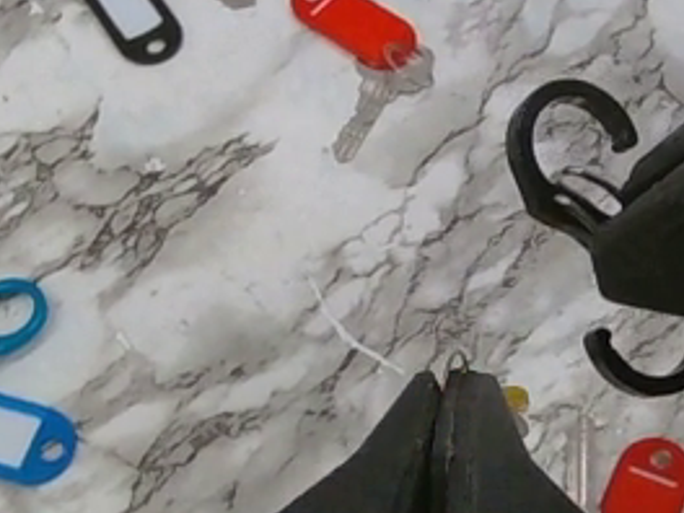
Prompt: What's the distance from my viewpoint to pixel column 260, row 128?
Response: 0.339m

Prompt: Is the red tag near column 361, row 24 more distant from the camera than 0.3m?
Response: yes

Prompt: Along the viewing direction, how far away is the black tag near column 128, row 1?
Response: 0.358m

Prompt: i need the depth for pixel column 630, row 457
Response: 0.284m

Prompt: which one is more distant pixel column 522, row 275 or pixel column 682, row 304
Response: pixel column 522, row 275

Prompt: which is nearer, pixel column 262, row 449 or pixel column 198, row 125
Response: pixel column 262, row 449

